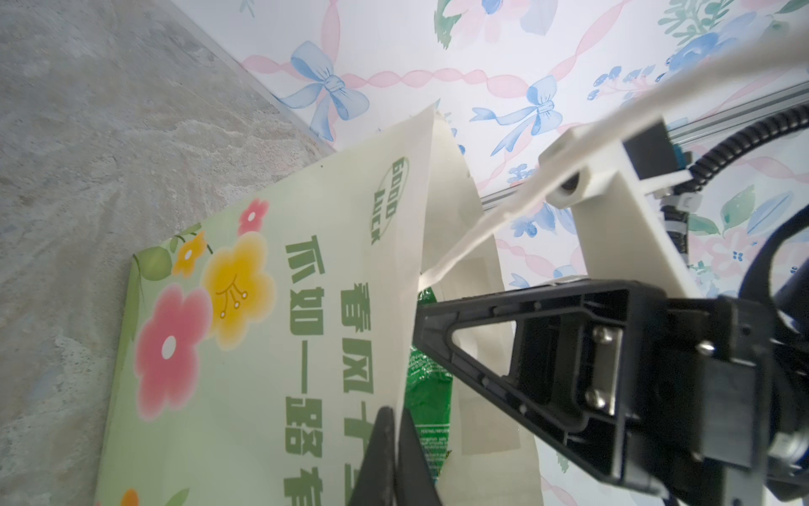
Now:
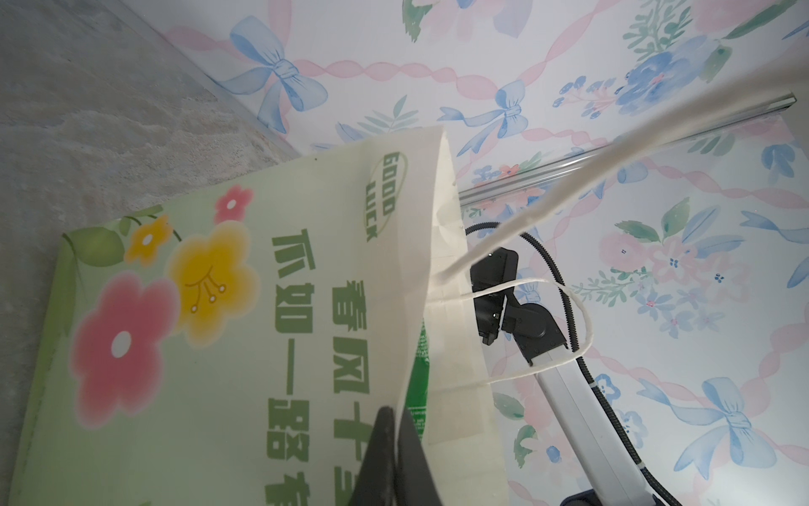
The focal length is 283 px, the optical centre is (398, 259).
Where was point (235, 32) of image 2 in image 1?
[295, 55]
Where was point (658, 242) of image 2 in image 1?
[717, 234]
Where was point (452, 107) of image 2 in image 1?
[484, 107]
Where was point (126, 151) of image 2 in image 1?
[215, 150]
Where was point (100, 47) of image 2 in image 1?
[200, 73]
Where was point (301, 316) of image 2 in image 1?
moved
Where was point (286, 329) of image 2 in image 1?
moved
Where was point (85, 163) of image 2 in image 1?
[189, 158]
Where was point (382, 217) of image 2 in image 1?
moved
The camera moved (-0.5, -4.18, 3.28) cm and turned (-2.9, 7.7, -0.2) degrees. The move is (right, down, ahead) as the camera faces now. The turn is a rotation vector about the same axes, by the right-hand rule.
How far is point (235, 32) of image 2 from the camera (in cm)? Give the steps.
In image 1: (295, 55)
Lens distortion: small, but non-square pixels can throw off triangulation
Depth by eye ~ 34.2 cm
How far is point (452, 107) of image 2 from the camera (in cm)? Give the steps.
In image 1: (484, 107)
Lens distortion: small, but non-square pixels can throw off triangulation
Depth by eye ~ 51.3 cm
